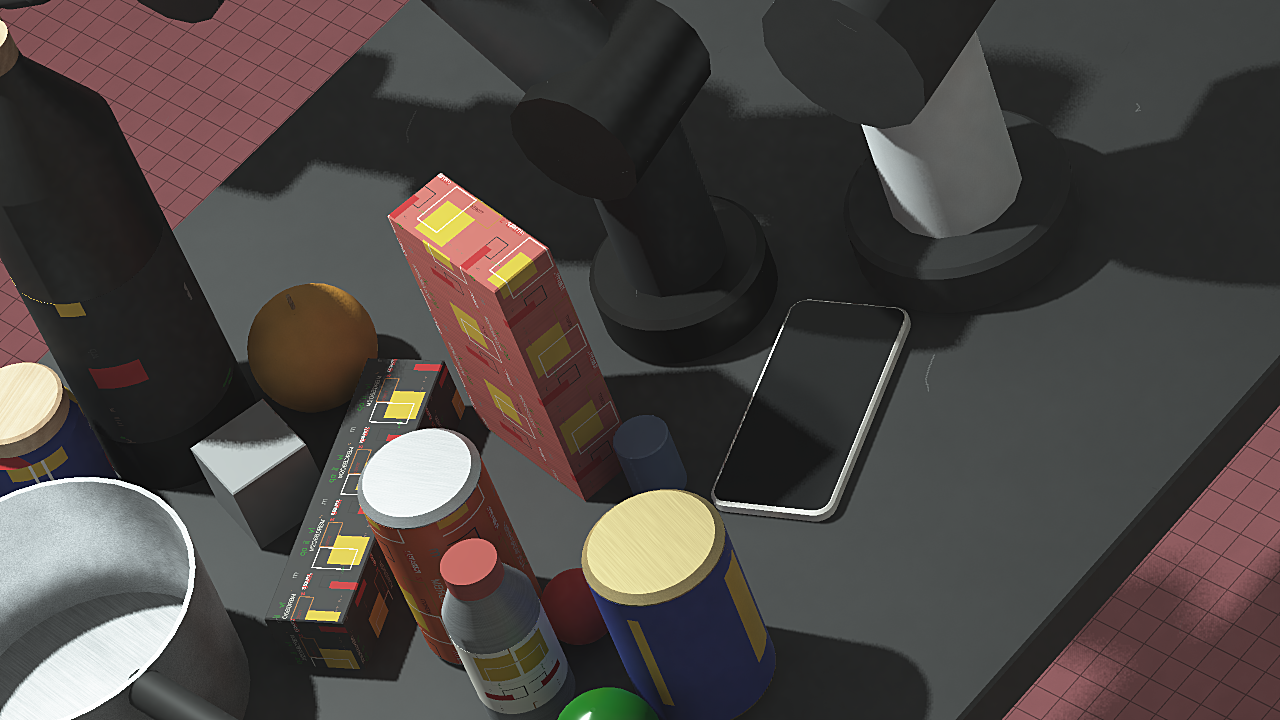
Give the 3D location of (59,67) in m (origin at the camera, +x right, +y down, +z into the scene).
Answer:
(-0.525, -0.264, 4.477)

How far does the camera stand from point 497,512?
253.1 cm

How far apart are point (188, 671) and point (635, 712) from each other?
0.242 meters

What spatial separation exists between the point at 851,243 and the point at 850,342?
5.7 cm

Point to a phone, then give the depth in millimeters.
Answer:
(811, 410), 2627 millimeters

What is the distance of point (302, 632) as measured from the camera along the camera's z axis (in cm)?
259.1

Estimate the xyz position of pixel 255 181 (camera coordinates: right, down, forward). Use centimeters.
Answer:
(-22.3, -10.4, 287.8)

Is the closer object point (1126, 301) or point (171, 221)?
point (1126, 301)

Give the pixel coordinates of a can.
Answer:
(679, 606)

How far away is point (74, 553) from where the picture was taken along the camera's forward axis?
2659 mm

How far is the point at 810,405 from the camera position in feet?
8.629

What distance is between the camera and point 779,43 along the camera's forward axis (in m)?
2.557

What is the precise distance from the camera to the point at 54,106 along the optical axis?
255.9 cm

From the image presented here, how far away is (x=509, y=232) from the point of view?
8.350ft

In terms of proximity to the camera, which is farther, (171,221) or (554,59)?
(171,221)

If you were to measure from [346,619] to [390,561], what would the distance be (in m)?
0.058

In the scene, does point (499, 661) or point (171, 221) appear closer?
point (499, 661)

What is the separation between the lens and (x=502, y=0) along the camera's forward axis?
2.555m

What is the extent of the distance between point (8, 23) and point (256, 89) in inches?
11.51
